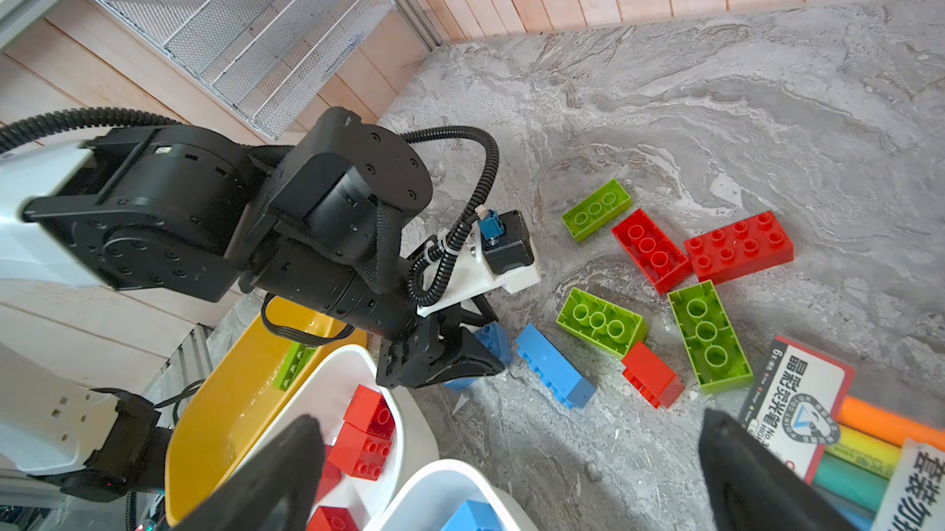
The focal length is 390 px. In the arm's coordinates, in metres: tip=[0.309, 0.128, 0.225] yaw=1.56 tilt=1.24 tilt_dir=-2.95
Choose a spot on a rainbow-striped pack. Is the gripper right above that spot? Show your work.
Rainbow-striped pack: pixel (916, 467)
Where the gripper would land: (680, 516)
Offset right in the image ≈ 0.117 m
Offset up in the image ≈ 0.011 m
Image right, in the arm's axes = (cos(yaw), sin(yaw)) = (cos(1.56), sin(1.56)) = (0.011, 1.000)
Image up, in the arm's axes = (-sin(yaw), cos(yaw)) = (-1.000, 0.011)
Move = offset right × image right + offset up × image up = 0.117 × (0.011, 1.000) + 0.011 × (-1.000, 0.011) = (-0.010, 0.117) m
Goal = tip + move = (0.309, 0.128) + (-0.010, 0.117) = (0.299, 0.245) m
Length of the move = √((-0.010)² + 0.117²) = 0.117 m
Lined up (within 0.02 m)? 0.117 ≥ 0.02, so no
